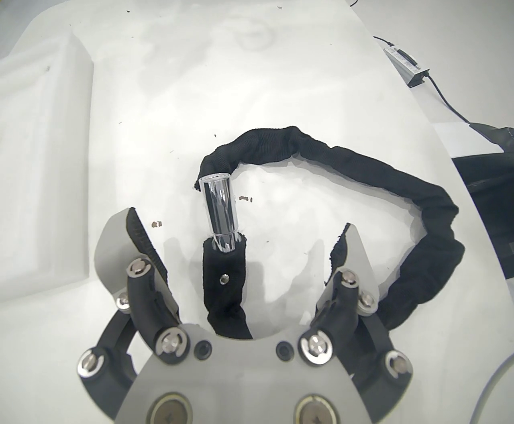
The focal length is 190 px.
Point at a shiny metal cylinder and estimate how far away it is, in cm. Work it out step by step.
Pixel: (215, 186)
Edge pixels: (207, 215), (235, 210)
Size in pixels = sqrt((235 - 207)^2 + (215 - 210)^2) = 28 px
Actual size: about 1.7 cm
Depth = focal length * actual size / size in pixels = 190 * 1.7 / 28 = 11.5 cm
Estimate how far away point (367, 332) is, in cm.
7.1
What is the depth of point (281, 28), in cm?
25.4
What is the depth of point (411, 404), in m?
0.11
